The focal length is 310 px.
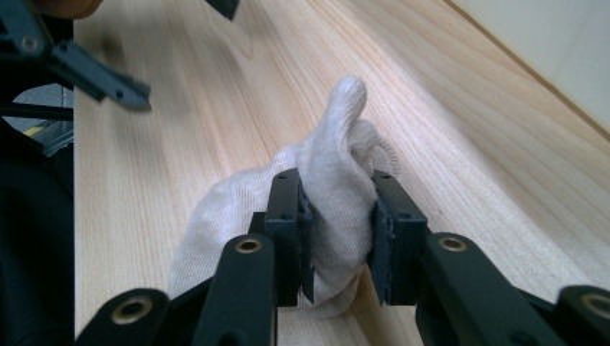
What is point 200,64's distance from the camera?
0.20m

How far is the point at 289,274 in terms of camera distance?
0.07 meters

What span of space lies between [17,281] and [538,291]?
23.8cm

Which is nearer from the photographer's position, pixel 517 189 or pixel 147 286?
pixel 517 189

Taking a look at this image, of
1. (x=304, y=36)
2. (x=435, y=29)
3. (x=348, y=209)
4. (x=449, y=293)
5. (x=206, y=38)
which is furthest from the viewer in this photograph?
(x=206, y=38)

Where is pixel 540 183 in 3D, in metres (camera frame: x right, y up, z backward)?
(0.086, -0.004, -0.114)

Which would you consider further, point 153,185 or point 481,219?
point 153,185

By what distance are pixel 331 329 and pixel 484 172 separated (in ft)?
0.27

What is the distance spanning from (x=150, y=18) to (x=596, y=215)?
296mm

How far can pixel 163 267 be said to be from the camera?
0.14m

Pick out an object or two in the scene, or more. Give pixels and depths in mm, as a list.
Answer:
- crumpled white ribbed knitted cloth (327, 209): 83 mm

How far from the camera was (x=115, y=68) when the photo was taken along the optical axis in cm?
22.5

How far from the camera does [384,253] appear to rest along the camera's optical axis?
0.07 metres

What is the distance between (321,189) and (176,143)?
0.12 m

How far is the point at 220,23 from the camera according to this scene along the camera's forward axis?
0.707ft

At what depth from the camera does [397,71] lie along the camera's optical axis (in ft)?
0.51

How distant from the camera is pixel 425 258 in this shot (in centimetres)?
6.4

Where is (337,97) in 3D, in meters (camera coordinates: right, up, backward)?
(0.009, 0.021, -0.088)
